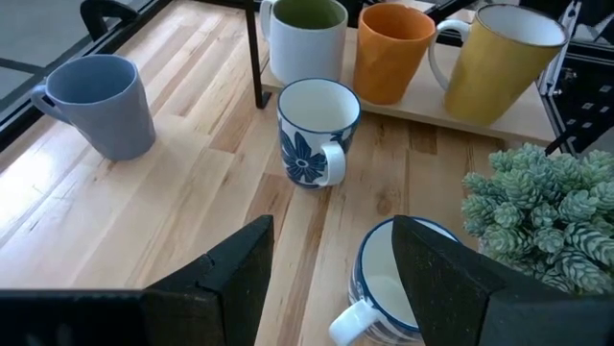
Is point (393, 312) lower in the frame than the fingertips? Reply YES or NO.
YES.
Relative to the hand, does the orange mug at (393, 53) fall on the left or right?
Right.
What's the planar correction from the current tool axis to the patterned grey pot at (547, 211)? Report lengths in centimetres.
17.8 cm to the right, 5.4 cm down.
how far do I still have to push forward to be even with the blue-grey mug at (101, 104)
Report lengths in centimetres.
22.0 cm.
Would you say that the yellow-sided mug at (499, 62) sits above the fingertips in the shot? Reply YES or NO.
YES.
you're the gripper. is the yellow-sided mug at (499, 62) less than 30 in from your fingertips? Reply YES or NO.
YES.
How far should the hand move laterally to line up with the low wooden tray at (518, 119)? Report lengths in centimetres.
27.6 cm to the right.
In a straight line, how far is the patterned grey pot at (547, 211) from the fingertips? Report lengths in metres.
0.223 m.
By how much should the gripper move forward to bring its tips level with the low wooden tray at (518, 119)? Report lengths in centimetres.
32.8 cm.
